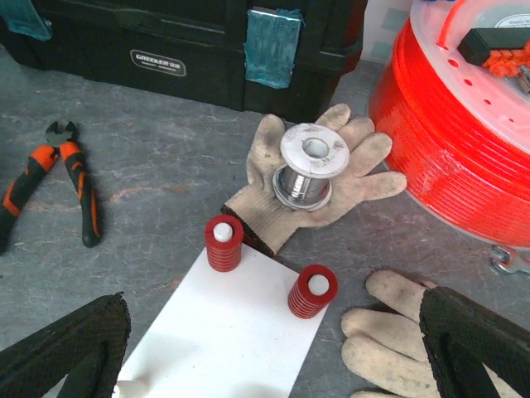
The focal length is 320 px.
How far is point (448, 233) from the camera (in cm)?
33.6
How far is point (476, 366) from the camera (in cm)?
7.9
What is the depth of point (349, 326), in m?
0.27
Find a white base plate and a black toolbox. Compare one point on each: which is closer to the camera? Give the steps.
White base plate: pixel (225, 339), depth ≈ 25.5 cm
Black toolbox: pixel (188, 41), depth ≈ 29.8 cm
Depths: 25.5 < 29.8
Closer: white base plate
